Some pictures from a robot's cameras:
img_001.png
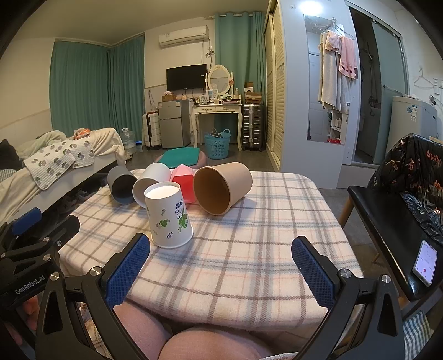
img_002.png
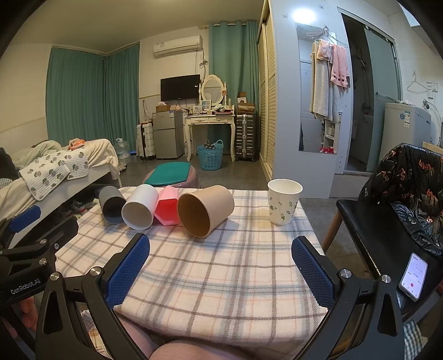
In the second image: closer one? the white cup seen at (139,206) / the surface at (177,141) the white cup seen at (139,206)
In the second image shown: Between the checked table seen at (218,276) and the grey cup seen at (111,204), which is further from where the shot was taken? the grey cup
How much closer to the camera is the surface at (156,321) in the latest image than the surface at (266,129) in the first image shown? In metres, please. 2.30 m
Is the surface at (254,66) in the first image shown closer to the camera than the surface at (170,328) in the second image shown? no
